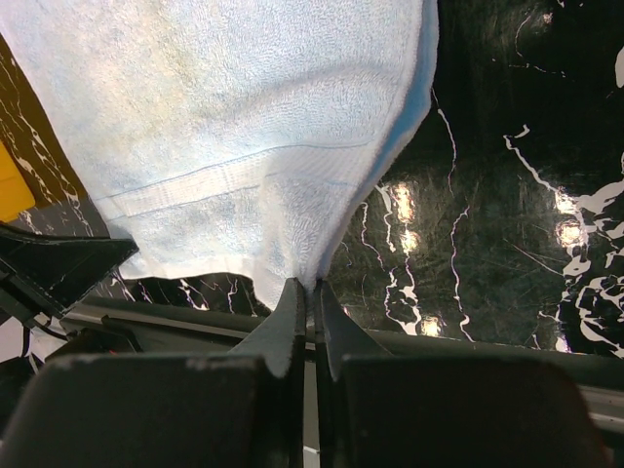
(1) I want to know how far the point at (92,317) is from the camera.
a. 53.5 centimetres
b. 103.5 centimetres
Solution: a
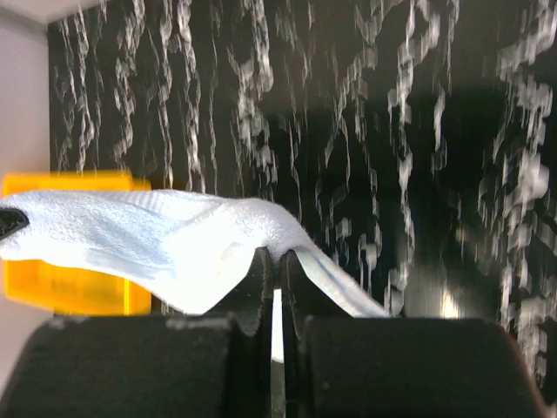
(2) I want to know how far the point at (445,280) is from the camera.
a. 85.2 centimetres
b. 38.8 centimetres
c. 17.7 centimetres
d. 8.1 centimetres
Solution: b
